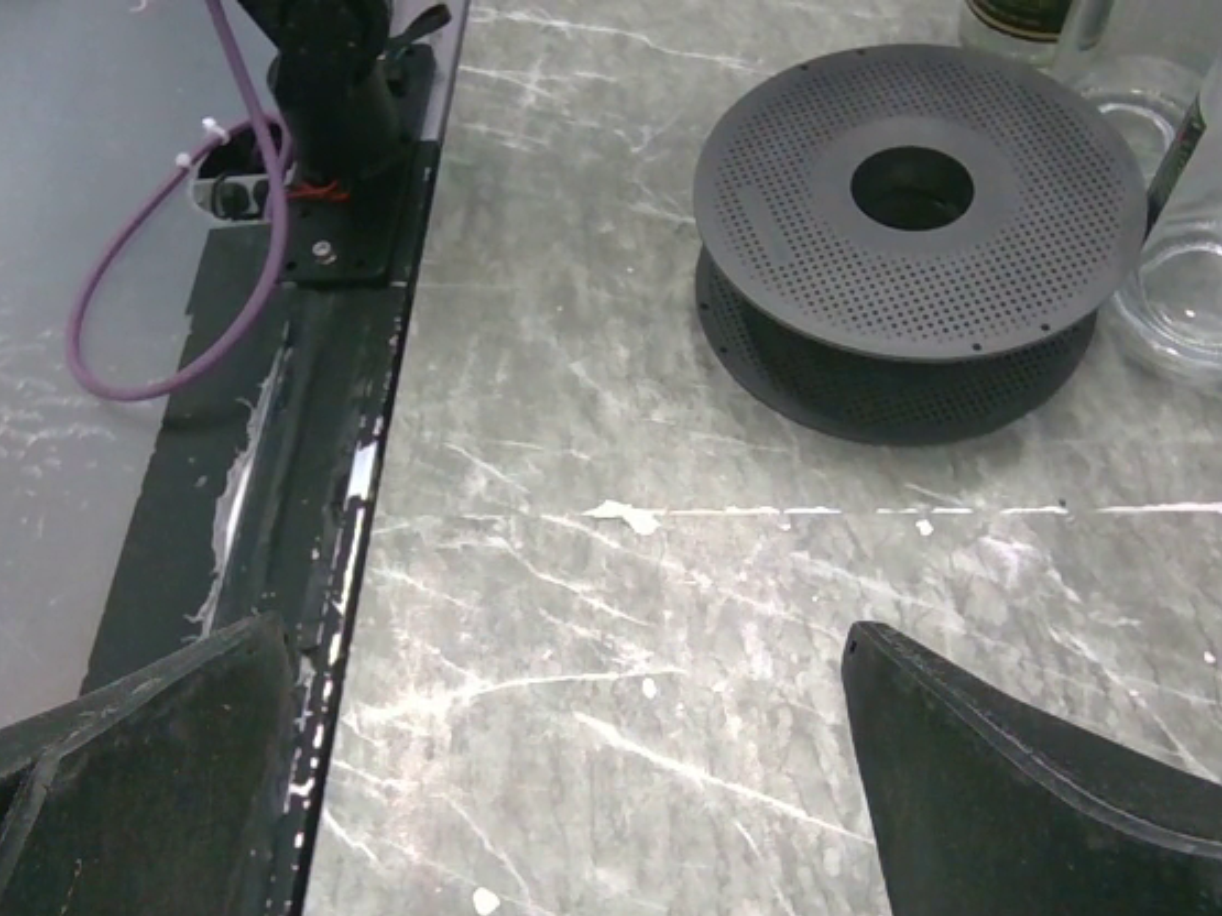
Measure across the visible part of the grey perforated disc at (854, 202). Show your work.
Physical span ≈ 19.7 cm
Endpoints: (694, 202), (1143, 202)
Apparent span = 1143 - 694 = 449 px
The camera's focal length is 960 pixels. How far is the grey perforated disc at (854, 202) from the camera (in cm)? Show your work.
Distance = focal length × physical span / apparent span = 960 × 19.7 / 449 = 42.1 cm
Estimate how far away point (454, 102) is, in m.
0.599
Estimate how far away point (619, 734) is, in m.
0.395
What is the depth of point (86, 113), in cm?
62.7
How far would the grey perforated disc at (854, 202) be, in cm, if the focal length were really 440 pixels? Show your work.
Distance = focal length × physical span / apparent span = 440 × 19.7 / 449 = 19.3 cm
